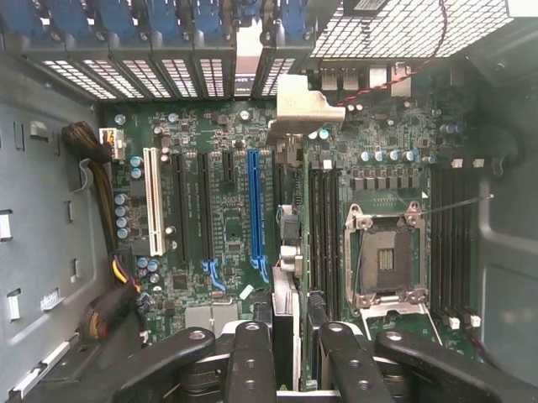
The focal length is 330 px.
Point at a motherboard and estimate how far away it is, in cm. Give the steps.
Pixel: (213, 213)
Edge pixels: (116, 203), (473, 217)
Size in the image = sqrt((473 - 116)^2 + (217 - 203)^2) = 357 px
True size ≈ 31.5 cm
Depth = focal length * true size / size in the image = 330 * 31.5 / 357 = 29.1 cm
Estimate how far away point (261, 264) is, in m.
0.279
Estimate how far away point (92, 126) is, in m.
0.253
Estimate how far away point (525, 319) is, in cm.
26.4
